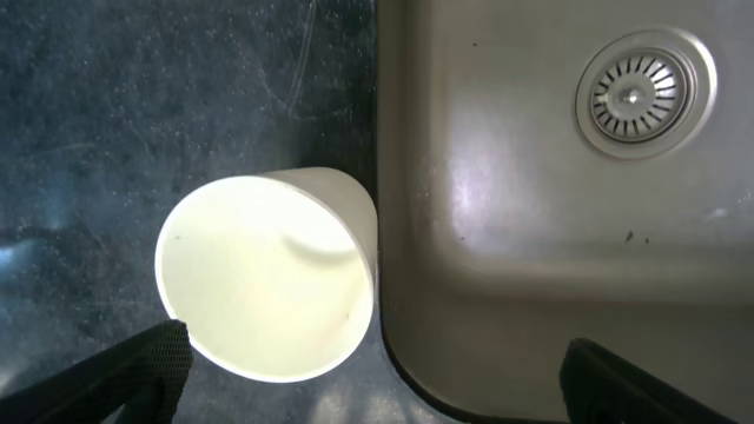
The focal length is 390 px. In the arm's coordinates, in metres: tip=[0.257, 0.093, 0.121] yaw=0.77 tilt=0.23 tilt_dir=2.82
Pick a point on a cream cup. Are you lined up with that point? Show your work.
Cream cup: at (271, 279)
Going straight down, the gripper lands at: (412, 171)
Error right in the image ≈ -0.057 m
Error up in the image ≈ -0.019 m
Image right, in the arm's axes = (cos(yaw), sin(yaw)) = (cos(0.77), sin(0.77)) = (0.718, 0.696)
Image up, in the arm's axes = (-sin(yaw), cos(yaw)) = (-0.696, 0.718)
Move = error right × image right + error up × image up = -0.057 × (0.718, 0.696) + (-0.019) × (-0.696, 0.718) = (-0.028, -0.053) m
Target = tip + move = (0.257, 0.093) + (-0.028, -0.053) = (0.229, 0.040) m
Distance to move = √((-0.028)² + (-0.053)²) = 0.060 m
Lined up (within 0.02 m)? 0.060 ≥ 0.02, so no
